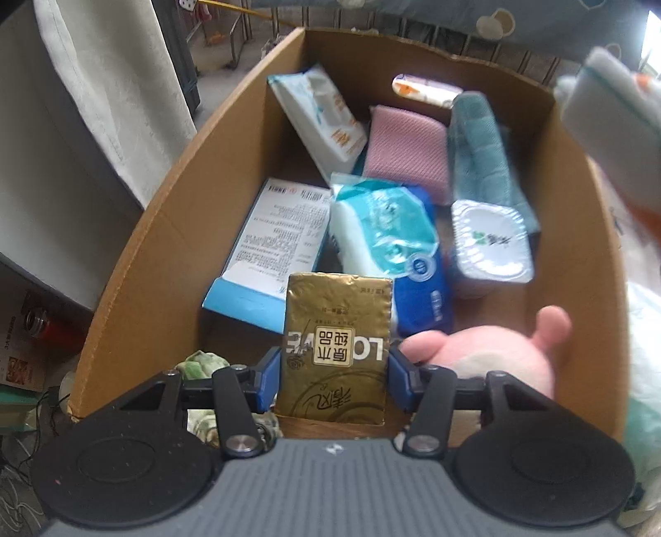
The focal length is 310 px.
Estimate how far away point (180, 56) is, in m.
0.735
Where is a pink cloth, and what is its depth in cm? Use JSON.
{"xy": [407, 150], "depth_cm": 27.5}
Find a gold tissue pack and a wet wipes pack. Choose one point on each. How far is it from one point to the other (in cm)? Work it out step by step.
Gold tissue pack: pixel (336, 345), depth ~ 12.8 cm
Wet wipes pack: pixel (334, 139), depth ~ 26.0 cm
Difference in the image plane ~ 15.8 cm
Depth difference = 26.0 - 12.8 = 13.2 cm
Straight-line distance = sqrt(difference in the image plane**2 + depth difference**2) = sqrt(15.8**2 + 13.2**2) = 20.6 cm
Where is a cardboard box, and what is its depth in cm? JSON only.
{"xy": [150, 321], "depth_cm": 15.8}
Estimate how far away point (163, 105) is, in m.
0.525
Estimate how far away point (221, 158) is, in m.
0.193
